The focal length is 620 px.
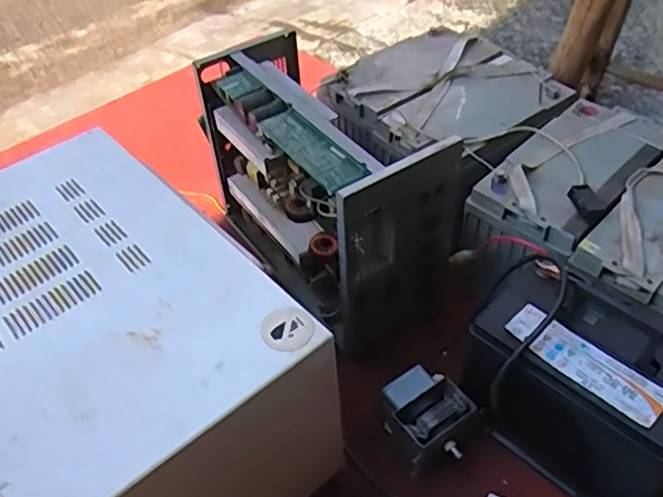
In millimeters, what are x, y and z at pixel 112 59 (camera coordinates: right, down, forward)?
(-608, -526, 1716)

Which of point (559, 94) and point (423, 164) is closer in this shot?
point (423, 164)

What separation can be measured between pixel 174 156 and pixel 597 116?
85.9cm

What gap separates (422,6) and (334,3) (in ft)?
0.883

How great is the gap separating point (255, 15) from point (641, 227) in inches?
55.01

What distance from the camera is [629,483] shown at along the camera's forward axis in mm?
693

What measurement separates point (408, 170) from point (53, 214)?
0.433 m

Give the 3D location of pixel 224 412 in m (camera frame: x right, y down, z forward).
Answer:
(-0.096, 0.147, 0.552)

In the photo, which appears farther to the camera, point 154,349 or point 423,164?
point 423,164

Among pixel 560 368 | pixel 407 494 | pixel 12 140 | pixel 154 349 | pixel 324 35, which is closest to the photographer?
pixel 154 349

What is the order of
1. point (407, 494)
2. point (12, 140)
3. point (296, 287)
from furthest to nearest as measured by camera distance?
point (12, 140) > point (296, 287) > point (407, 494)

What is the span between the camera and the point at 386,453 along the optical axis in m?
0.817

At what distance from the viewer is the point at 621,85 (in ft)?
4.548

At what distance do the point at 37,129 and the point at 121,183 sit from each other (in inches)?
32.61

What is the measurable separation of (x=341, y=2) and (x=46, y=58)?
857 millimetres

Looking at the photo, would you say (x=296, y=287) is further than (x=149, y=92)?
No

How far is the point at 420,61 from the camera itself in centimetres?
109.5

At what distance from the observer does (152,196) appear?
0.766 metres

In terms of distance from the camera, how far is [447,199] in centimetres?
81.1

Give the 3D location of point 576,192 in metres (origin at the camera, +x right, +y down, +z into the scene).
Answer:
(0.327, -0.074, 0.823)

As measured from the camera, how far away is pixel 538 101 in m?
1.013

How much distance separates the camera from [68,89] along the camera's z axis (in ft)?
5.360

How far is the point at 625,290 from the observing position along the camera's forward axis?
2.488 feet
